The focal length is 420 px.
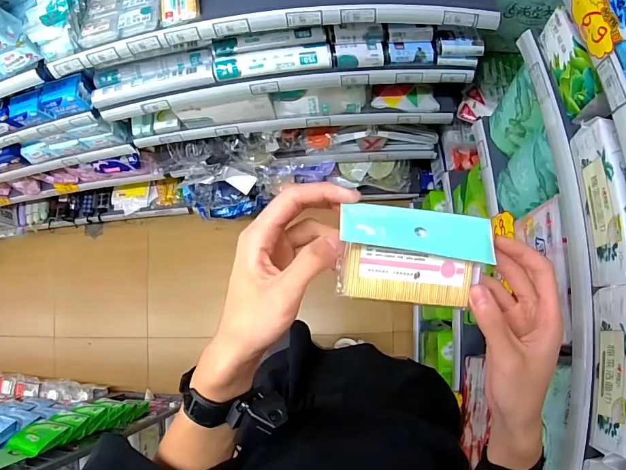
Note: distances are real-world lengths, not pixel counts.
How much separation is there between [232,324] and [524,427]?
0.257 meters

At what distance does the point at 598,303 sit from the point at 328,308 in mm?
1287

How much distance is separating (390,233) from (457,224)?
0.056 meters

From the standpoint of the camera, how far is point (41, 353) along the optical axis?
5.255 ft

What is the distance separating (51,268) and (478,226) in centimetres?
193.7

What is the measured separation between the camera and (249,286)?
29.7 centimetres

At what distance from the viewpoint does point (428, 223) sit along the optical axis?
0.306 metres

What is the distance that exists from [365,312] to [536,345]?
1368mm

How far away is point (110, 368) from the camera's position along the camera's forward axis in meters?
1.560

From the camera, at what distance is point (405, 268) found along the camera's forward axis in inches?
12.38

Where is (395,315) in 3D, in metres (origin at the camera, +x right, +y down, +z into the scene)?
(0.331, 0.303, 1.615)

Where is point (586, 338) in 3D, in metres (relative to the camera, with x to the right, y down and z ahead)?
(0.387, 0.121, 0.480)

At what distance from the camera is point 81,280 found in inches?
64.86

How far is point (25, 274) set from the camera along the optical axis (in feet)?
5.595

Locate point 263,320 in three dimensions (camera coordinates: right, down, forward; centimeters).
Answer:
(-3.5, 6.0, 29.3)

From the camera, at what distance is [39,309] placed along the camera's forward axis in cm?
164.7

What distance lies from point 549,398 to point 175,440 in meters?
0.584

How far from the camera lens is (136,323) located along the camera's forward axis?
159.3 centimetres
